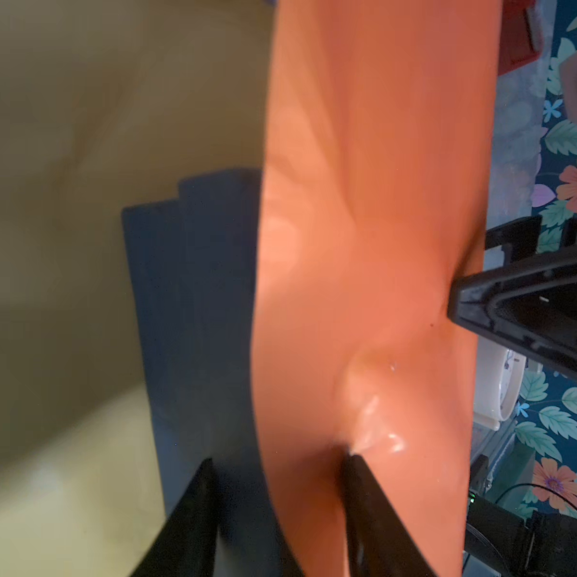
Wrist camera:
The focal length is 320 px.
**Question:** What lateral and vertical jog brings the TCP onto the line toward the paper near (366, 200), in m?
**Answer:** Right 0.018 metres, then up 0.073 metres

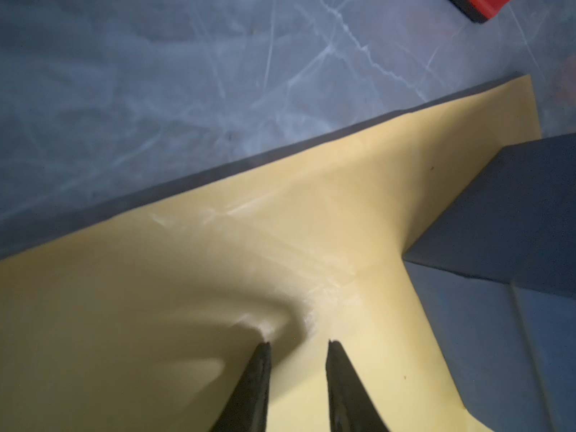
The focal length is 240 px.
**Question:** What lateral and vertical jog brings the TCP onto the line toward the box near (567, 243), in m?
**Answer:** Right 0.100 metres, then up 0.040 metres

